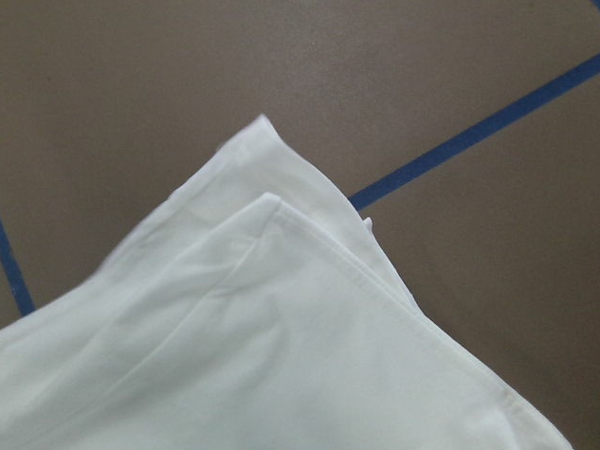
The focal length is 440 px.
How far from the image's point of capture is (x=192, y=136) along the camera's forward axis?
0.915 ft

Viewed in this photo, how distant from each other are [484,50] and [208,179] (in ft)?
0.604

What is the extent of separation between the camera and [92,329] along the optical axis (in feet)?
0.845

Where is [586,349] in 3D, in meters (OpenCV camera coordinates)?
(0.145, 0.063, 0.222)

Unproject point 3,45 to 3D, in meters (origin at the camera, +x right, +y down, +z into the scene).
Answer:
(-0.217, -0.132, 0.318)

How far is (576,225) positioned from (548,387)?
0.086 meters

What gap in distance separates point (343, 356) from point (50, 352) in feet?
0.564

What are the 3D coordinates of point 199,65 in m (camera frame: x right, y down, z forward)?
(-0.066, -0.105, 0.289)

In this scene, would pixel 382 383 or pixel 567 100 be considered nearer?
pixel 382 383

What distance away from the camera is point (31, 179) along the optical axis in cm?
29.1

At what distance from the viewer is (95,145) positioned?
0.289 metres

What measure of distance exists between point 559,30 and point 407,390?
225mm

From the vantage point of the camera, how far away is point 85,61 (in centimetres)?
30.4

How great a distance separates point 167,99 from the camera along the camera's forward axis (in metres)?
0.287

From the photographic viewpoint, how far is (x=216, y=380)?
23.7 centimetres

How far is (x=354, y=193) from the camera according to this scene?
25.5cm

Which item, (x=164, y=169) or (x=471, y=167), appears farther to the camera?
(x=164, y=169)

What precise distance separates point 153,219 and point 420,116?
17.3 cm

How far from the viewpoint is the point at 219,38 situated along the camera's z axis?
291 millimetres

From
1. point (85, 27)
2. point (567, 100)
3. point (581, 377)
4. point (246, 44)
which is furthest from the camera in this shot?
point (85, 27)

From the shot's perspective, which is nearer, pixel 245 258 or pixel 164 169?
pixel 245 258

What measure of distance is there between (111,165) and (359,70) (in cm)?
17.0

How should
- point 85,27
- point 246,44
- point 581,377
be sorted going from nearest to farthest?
point 581,377, point 246,44, point 85,27
